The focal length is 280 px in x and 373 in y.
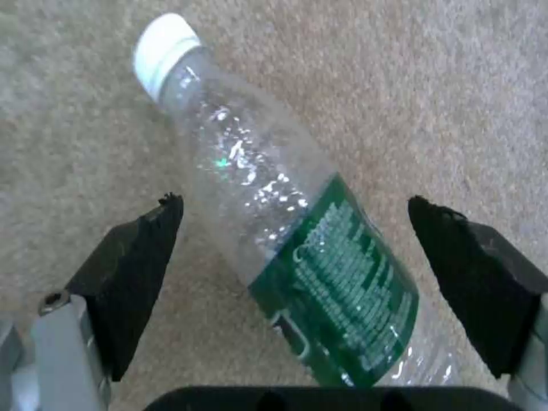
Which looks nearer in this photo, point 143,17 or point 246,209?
point 246,209

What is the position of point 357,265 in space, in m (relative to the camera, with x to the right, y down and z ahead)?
(0.030, 0.016, 0.102)

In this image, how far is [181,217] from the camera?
12.2 centimetres

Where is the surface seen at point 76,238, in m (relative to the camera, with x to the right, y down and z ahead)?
(-0.094, 0.011, 0.130)

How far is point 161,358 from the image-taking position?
133 millimetres

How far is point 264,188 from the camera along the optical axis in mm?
112

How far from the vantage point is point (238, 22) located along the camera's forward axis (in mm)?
163

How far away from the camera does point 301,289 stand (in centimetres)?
10.3

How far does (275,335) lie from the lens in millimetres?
149

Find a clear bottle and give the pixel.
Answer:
(274,199)

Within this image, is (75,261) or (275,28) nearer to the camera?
(75,261)

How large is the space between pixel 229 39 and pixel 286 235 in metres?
0.10

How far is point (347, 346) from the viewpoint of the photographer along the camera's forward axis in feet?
0.33

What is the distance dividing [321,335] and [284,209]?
0.04 meters

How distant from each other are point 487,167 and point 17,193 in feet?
0.94

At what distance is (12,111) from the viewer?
5.07 inches

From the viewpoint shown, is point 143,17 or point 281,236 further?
point 143,17

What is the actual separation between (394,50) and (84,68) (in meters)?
0.19
